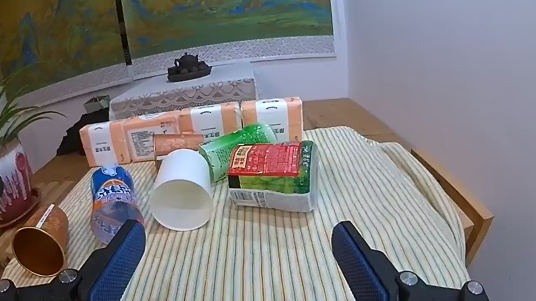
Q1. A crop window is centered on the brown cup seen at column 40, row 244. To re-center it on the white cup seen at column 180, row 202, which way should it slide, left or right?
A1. right

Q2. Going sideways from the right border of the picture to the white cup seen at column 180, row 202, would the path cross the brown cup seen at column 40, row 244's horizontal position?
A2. no

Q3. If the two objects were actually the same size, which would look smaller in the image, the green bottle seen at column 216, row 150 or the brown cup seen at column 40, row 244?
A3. the green bottle

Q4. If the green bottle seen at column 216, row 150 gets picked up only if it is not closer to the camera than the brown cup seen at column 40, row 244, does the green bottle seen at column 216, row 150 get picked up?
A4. yes

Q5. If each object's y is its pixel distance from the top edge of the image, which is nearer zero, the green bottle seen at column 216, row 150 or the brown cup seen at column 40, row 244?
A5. the green bottle

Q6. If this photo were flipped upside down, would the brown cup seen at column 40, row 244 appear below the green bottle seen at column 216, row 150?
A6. no

